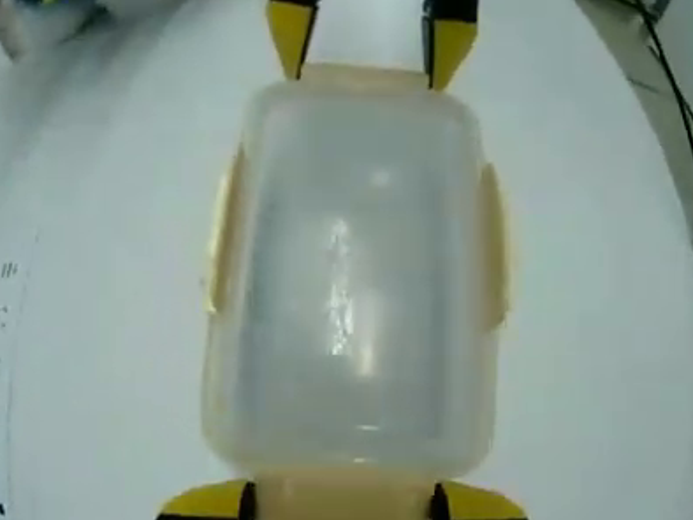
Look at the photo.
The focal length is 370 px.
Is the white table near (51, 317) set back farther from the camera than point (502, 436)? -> yes
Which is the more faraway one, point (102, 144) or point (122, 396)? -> point (102, 144)
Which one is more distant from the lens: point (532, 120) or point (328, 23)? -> point (328, 23)
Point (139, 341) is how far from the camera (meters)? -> approximately 0.202 m
